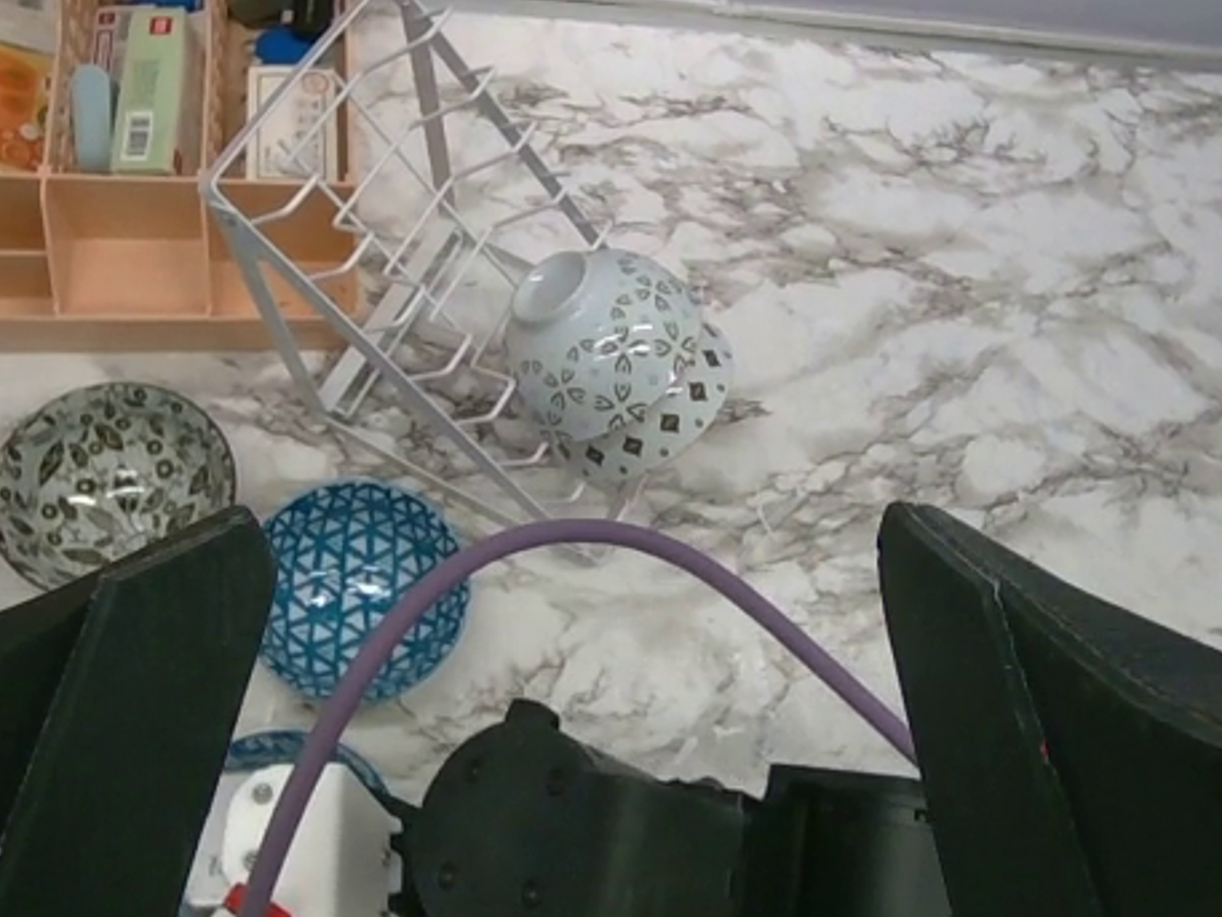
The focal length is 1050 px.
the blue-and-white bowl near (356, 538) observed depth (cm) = 58
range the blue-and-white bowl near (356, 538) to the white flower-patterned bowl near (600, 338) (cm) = 18
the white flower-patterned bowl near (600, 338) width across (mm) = 100
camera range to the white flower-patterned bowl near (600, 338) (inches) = 20
